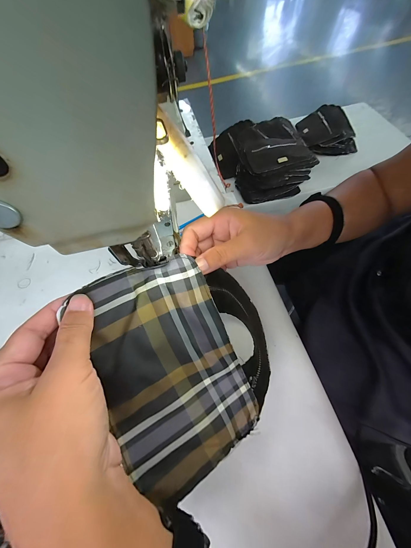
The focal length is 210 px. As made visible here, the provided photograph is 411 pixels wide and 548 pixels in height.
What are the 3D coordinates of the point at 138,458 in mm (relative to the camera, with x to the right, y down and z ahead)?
(-55, 151, 190)

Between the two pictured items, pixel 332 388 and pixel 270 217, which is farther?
pixel 332 388

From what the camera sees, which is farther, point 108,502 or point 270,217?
point 270,217

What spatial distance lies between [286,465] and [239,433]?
0.269 feet

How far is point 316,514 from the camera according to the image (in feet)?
0.766

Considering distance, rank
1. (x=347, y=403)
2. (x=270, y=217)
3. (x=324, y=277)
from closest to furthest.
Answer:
(x=270, y=217) < (x=347, y=403) < (x=324, y=277)

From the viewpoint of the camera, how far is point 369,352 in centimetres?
38.5

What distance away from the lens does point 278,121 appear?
2.592 ft

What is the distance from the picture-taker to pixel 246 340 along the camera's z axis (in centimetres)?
30.6

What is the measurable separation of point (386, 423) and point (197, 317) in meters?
0.370

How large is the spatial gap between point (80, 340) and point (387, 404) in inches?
18.02

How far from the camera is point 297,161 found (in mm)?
635

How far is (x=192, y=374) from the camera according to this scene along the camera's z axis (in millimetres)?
212

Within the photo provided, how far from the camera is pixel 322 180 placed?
785 millimetres

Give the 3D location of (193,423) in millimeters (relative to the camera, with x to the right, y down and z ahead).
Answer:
(-10, 134, 204)

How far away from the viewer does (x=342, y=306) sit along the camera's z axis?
1.420 ft

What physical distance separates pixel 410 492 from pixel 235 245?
2.230 ft

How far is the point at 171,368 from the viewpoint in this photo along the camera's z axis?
0.670 feet

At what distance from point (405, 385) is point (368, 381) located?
5.9cm

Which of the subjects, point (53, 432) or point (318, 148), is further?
point (318, 148)

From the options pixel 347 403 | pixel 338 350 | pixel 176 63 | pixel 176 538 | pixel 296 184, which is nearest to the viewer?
pixel 176 63

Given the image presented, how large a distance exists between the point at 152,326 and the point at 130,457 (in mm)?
107

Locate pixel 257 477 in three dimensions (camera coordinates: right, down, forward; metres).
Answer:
(0.057, 0.218, 0.247)
